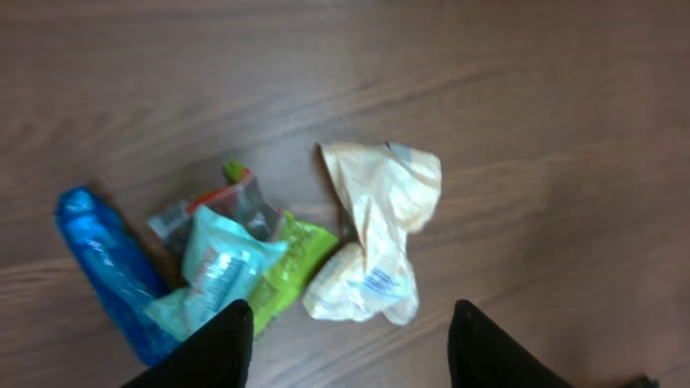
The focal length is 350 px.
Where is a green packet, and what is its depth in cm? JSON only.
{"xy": [284, 281], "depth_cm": 34.4}
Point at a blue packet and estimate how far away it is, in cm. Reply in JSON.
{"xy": [125, 280], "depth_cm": 29.8}
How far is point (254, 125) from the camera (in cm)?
36.2
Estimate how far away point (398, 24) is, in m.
0.404
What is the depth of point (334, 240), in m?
0.377
